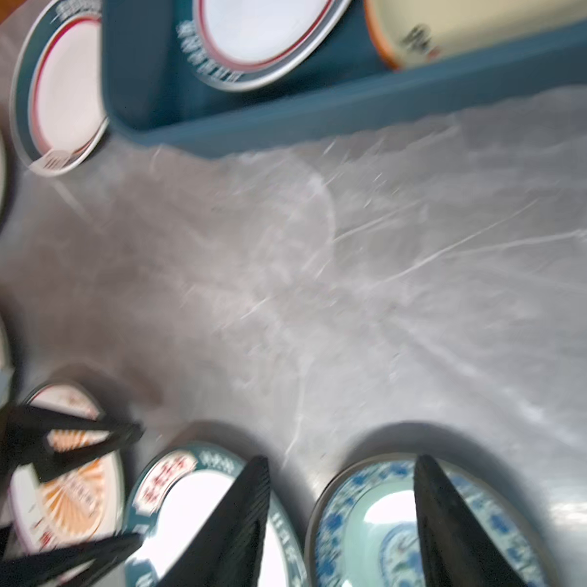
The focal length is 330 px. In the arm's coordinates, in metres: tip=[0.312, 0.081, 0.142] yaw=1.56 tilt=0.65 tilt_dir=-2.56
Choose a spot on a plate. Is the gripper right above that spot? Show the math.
Plate: pixel (183, 484)
Going straight down, the gripper lands at: (416, 378)
Error right in the image ≈ -0.195 m
Error up in the image ≈ -0.095 m
Image right, in the arm's axes = (cos(yaw), sin(yaw)) = (cos(1.56), sin(1.56)) = (0.011, 1.000)
Image up, in the arm's axes = (-sin(yaw), cos(yaw)) = (-1.000, 0.011)
Move = error right × image right + error up × image up = -0.195 × (0.011, 1.000) + (-0.095) × (-1.000, 0.011) = (0.093, -0.196) m
Goal = tip + move = (0.312, 0.081) + (0.093, -0.196) = (0.405, -0.115) m
Length of the move = √(0.093² + (-0.196)²) = 0.217 m
Lined up (within 0.02 m)? 0.217 ≥ 0.02, so no
